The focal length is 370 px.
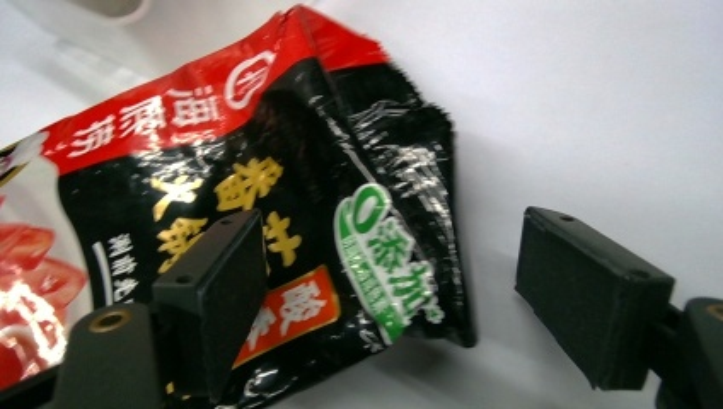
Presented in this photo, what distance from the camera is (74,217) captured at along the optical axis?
4.84 inches

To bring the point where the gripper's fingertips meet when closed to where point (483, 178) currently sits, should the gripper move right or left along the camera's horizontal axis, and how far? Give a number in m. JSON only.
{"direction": "right", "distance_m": 0.034}

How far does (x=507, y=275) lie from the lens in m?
0.110

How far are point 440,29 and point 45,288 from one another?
7.15 inches

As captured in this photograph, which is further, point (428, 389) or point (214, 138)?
point (214, 138)

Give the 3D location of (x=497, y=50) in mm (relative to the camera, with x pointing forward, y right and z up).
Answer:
(157, 58, 66)

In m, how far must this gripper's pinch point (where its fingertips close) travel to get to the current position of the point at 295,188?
0.031

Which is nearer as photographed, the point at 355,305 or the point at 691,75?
the point at 355,305

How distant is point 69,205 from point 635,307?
15.9 centimetres

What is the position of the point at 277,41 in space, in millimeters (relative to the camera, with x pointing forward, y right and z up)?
(145, -33, 64)

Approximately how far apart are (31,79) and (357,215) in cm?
30.0

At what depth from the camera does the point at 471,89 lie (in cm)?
15.0

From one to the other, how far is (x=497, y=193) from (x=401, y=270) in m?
0.057

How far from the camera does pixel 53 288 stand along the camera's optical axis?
0.112 meters

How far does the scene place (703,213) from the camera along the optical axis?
10.5 centimetres

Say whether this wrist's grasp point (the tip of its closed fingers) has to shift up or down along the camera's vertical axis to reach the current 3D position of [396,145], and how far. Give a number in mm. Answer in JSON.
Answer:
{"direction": "up", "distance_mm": 23}

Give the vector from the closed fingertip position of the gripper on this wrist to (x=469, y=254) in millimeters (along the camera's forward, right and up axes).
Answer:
(4, 25, -9)

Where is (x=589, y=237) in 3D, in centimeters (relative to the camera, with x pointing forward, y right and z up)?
(7.4, 4.6, -0.7)

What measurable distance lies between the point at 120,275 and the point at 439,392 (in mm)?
101

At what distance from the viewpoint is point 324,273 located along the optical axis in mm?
94

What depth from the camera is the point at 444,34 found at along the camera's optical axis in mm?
170

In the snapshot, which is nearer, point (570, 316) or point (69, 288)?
point (570, 316)

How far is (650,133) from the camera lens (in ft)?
0.395

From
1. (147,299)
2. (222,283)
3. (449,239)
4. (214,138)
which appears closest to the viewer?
(222,283)

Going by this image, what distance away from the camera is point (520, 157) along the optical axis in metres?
0.129

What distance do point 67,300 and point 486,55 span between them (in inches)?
6.90

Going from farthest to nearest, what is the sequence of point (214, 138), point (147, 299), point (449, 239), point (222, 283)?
point (214, 138) > point (147, 299) > point (449, 239) > point (222, 283)
